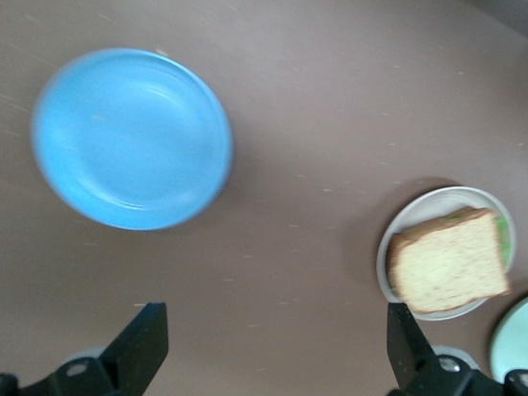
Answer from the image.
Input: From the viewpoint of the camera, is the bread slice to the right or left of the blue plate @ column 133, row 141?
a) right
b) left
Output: a)
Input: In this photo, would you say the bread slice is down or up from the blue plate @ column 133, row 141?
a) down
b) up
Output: a)
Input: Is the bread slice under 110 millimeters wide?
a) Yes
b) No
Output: b)
